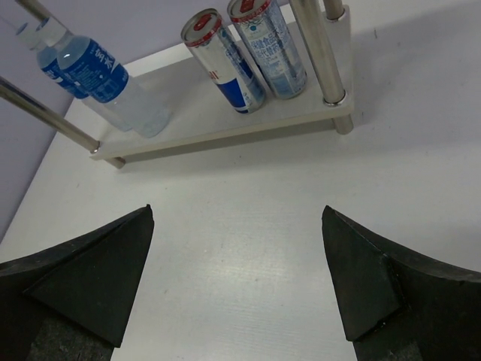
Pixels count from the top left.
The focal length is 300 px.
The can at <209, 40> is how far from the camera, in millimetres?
325 millimetres.

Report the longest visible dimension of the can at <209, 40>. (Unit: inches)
5.4 inches.

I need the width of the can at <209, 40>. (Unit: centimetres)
4.6 centimetres.

